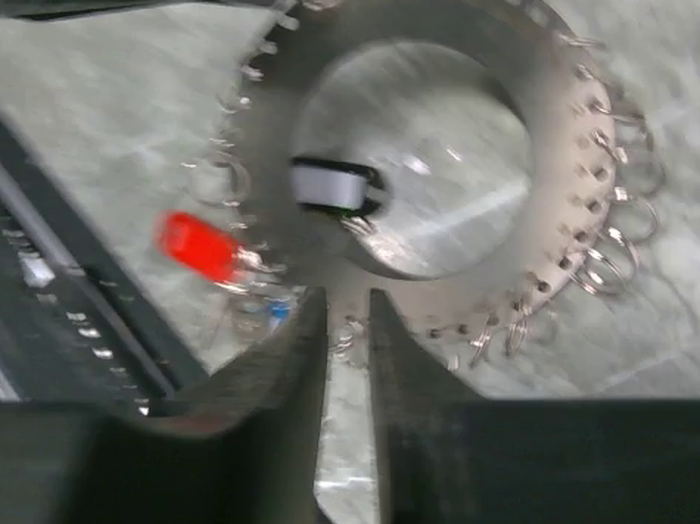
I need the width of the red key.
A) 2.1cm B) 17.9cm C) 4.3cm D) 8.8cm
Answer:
A
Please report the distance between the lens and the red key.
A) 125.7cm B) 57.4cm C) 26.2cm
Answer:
C
